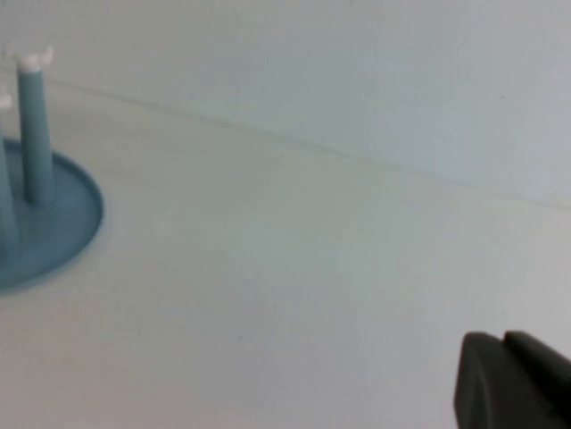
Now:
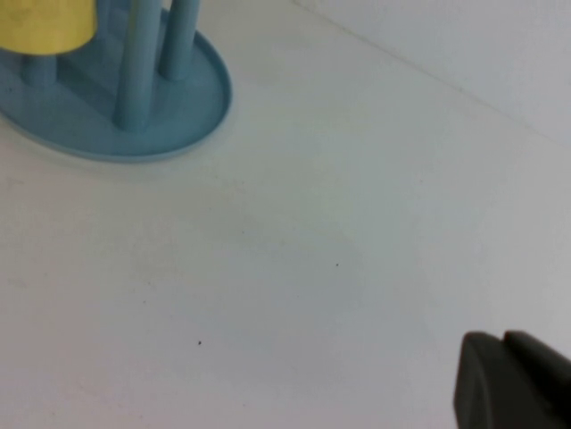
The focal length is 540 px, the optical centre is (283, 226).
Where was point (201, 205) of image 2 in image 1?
[89, 318]
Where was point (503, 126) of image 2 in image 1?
[368, 170]
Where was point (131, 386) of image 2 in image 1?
out of view
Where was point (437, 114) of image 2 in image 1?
[306, 174]
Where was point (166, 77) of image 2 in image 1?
[34, 203]
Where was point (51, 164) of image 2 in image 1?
out of view
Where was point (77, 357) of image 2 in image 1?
out of view
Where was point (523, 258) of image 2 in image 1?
[410, 285]
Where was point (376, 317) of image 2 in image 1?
[285, 380]
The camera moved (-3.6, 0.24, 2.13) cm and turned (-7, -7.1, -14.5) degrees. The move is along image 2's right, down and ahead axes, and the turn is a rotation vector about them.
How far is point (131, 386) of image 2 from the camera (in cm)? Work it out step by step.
In image 1: out of view, so can't triangulate
Depth by eye ≈ 29.5 cm
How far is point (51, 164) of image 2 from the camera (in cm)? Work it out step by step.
In image 1: out of view, so can't triangulate
Depth by eye ≈ 36.0 cm
